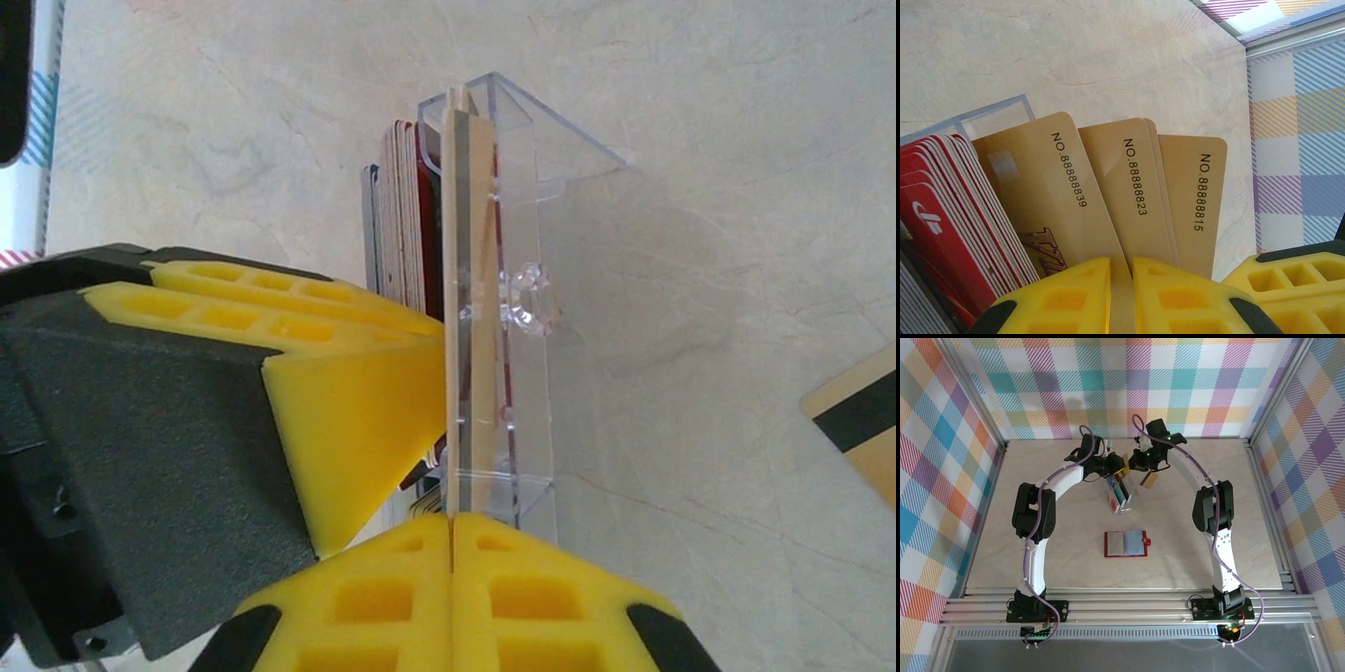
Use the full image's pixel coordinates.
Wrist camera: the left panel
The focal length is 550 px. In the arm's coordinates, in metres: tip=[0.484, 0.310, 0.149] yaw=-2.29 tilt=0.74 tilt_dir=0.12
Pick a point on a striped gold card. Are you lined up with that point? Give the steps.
Striped gold card: pixel (857, 421)
Where the gripper would land if lowered vertically: (649, 433)
Gap right in the picture ≈ 0.062 m
Gap up in the picture ≈ 0.009 m
Picture right, in the arm's axes = (cos(yaw), sin(yaw)) = (cos(-2.29), sin(-2.29)) = (-0.659, -0.752)
Picture up, in the arm's axes = (-sin(yaw), cos(yaw)) = (0.752, -0.659)
Move = gap right * picture right + gap up * picture up = 0.062 * (-0.659, -0.752) + 0.009 * (0.752, -0.659) = (-0.034, -0.053) m
New position = tip + move = (0.484, 0.310) + (-0.034, -0.053) = (0.450, 0.257) m
Distance to move = sqrt((-0.034)^2 + (-0.053)^2) = 0.063 m
Lined up (within 0.02 m)? 0.063 >= 0.02, so no
